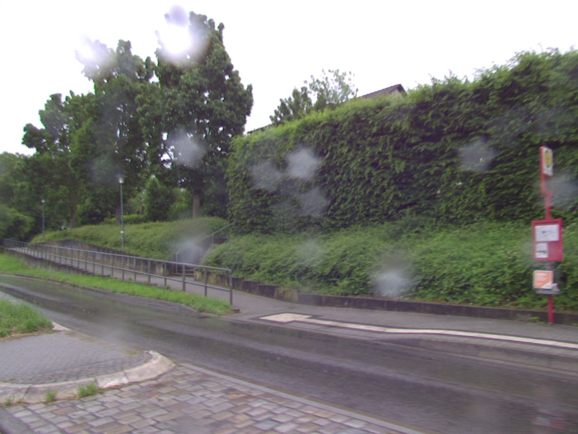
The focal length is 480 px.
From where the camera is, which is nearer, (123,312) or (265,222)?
(123,312)

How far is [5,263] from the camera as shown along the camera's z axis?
40.6 m

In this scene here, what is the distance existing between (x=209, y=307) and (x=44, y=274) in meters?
19.9

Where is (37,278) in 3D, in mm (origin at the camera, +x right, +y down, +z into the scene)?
(-14535, 3485, 28099)

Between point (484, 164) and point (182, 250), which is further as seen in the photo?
point (182, 250)

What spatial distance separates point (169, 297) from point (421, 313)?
7162 millimetres

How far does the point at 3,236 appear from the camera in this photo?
2115 inches

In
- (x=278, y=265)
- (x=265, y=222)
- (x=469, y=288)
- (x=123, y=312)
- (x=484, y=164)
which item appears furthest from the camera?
(x=265, y=222)

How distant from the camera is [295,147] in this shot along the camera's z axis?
55.1 ft

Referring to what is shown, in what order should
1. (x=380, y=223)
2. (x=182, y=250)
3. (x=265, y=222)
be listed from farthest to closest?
(x=182, y=250) → (x=265, y=222) → (x=380, y=223)

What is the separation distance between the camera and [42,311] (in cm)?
915

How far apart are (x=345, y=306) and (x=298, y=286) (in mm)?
2007

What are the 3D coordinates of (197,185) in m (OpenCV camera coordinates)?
(-4.77, -1.57, 25.20)

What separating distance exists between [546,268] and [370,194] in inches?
278

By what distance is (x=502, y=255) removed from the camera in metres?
10.2

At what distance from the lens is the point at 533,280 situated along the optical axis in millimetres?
9398

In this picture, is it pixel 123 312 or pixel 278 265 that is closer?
pixel 278 265

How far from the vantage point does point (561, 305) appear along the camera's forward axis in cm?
890

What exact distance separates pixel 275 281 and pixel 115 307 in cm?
621

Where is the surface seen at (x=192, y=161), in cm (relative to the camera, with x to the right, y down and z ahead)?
(-465, -264, 2358)

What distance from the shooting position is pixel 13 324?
873cm

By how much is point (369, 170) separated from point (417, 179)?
5.21 feet

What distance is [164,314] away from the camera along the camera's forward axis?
13880 mm
